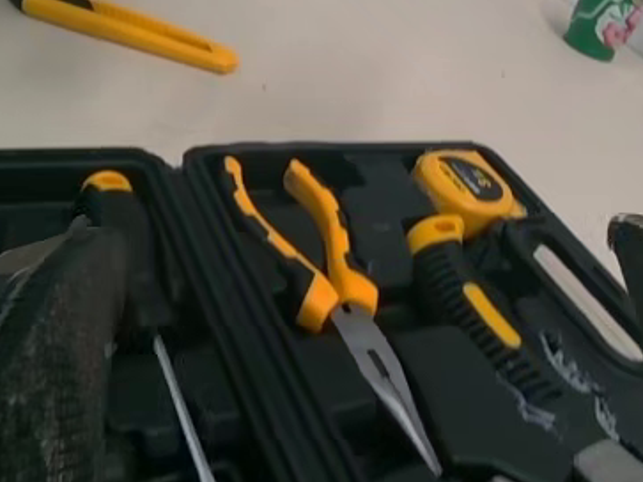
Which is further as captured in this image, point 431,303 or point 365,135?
point 365,135

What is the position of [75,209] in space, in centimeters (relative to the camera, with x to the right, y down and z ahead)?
(-10.0, -1.3, 28.5)

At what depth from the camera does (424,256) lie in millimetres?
307

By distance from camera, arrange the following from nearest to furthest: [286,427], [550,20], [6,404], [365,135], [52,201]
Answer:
[6,404] → [286,427] → [52,201] → [365,135] → [550,20]

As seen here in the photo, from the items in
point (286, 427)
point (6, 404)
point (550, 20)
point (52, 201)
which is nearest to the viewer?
point (6, 404)

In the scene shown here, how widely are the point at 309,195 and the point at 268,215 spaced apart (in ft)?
0.084

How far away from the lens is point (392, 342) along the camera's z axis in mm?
266

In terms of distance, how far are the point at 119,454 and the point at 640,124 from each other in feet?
1.716

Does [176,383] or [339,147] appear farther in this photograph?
[339,147]

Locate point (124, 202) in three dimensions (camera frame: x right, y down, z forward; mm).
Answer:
(-78, -15, 276)

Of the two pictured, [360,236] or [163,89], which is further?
[163,89]

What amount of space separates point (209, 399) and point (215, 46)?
10.73 inches

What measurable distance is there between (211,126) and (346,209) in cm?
11.0

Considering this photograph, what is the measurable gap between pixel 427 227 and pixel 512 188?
0.079m

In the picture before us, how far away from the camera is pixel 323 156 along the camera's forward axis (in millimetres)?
345

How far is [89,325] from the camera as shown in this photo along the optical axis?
82 mm

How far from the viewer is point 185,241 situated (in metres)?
0.272

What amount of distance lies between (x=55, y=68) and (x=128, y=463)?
255mm

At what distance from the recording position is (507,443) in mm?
244

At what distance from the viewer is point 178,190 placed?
0.951ft

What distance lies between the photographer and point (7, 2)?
1.364 feet

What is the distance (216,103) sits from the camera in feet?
1.325

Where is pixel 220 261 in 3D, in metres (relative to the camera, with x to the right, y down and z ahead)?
(-0.039, 0.007, 0.268)
